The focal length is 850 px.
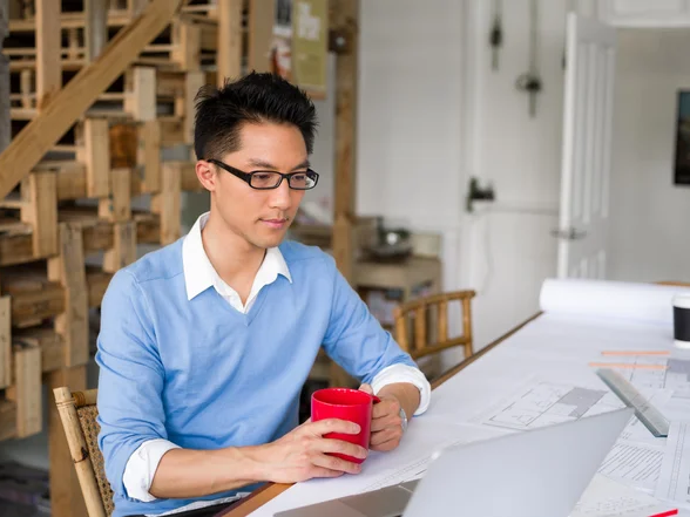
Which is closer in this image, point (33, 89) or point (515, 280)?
point (33, 89)

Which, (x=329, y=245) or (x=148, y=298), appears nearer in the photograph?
(x=148, y=298)

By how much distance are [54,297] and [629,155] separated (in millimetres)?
4188

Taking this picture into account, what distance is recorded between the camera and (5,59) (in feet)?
9.43

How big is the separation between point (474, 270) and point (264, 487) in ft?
12.8

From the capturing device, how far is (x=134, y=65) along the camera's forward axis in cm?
323

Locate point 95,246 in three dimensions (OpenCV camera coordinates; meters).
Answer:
(-0.88, -0.04, 3.01)

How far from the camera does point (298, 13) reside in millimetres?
3958

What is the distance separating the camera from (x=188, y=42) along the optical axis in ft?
11.0

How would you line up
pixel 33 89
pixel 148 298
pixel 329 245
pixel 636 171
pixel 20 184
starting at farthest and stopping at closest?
pixel 636 171 > pixel 329 245 > pixel 33 89 > pixel 20 184 > pixel 148 298

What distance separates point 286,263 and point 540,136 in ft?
11.3

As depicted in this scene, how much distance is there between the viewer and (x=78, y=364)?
294 cm

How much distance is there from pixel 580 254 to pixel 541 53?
4.06ft

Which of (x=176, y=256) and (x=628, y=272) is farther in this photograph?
(x=628, y=272)

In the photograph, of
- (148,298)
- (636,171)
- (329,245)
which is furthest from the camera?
(636,171)

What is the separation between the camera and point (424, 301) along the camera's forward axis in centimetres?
234

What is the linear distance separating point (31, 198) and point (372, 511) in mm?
1962

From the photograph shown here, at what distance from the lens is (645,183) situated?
574 cm

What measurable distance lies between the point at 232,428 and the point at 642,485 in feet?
2.37

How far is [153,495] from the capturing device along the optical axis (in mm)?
1329

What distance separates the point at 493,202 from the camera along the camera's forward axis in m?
4.96

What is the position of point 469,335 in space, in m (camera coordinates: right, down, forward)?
(0.36, 0.22, 2.47)

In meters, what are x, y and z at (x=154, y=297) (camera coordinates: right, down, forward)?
(-0.33, 0.07, 1.48)
